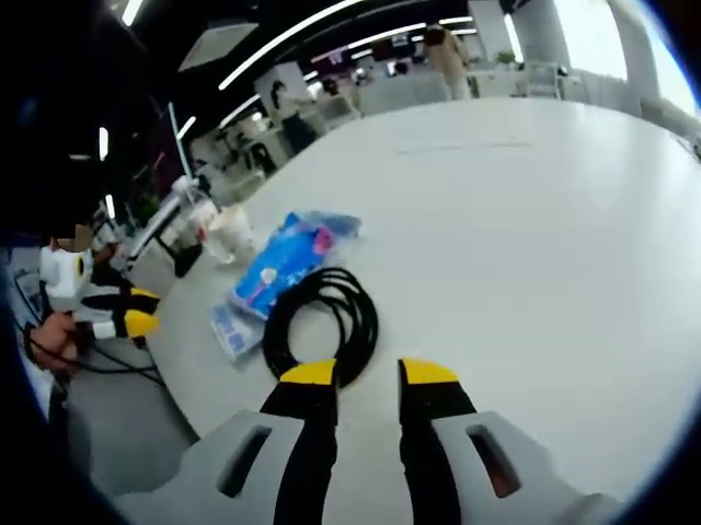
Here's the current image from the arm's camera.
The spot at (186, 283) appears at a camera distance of 40.2 centimeters.
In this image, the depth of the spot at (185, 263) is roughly 44.4 centimeters.
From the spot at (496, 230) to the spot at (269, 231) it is 36.2 centimeters.
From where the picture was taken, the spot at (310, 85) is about 301.7 centimeters away.
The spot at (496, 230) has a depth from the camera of 21.5 centimeters.
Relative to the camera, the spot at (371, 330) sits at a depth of 17.4 centimeters.
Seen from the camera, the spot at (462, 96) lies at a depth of 202.4 centimeters.
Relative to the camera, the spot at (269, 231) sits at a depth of 40.1 centimeters.
